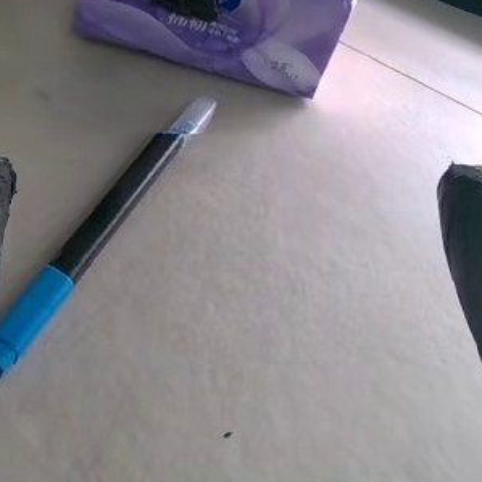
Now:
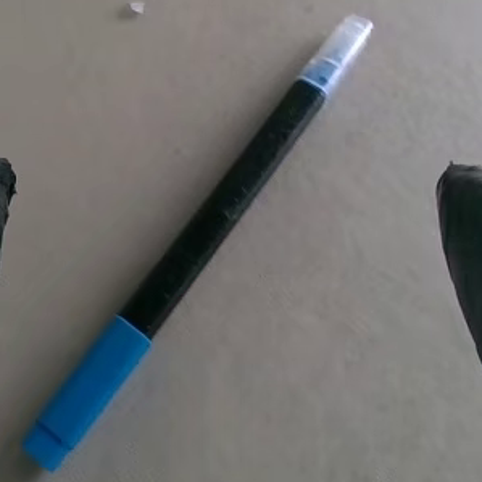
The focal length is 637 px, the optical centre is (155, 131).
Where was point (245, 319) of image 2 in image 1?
[140, 279]
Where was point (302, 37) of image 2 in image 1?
[166, 111]
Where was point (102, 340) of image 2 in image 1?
[34, 283]
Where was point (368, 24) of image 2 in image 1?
[214, 103]
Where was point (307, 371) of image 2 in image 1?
[188, 310]
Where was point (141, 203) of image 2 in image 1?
[54, 207]
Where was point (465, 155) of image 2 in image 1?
[284, 180]
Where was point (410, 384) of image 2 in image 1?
[263, 316]
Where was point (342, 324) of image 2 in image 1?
[211, 281]
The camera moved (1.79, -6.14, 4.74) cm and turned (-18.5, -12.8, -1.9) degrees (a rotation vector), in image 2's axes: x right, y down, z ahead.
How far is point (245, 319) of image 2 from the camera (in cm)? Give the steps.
In image 1: (140, 279)
Lens distortion: small
With the camera's turn undone = (140, 279) rotated by (18.5, 12.8, 1.9) degrees = (283, 72)
Parallax in y = 72 − 319 = -247 px
Pixels from centre = 72 − 131 = -59 px
Depth = (focal length × move down − pixels from centre × move ahead) ÷ parallax = (637 × (-6.14) − (-59) × 4.74) ÷ (-247) = (-3911.18 − (-279.66)) ÷ (-247) = -3631.52 ÷ (-247) = 14.7 cm
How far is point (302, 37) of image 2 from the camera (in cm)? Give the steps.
In image 1: (166, 111)
Lens distortion: small
With the camera's turn undone = (166, 111) rotated by (18.5, 12.8, 1.9) degrees = (323, -107)
Parallax in y = -107 − 37 = -144 px
Pixels from centre = -107 − 131 = -238 px
Depth = (focal length × move down − pixels from centre × move ahead) ÷ parallax = (637 × (-6.14) − (-238) × 4.74) ÷ (-144) = (-3911.18 − (-1128.12)) ÷ (-144) = -2783.06 ÷ (-144) = 19.3 cm
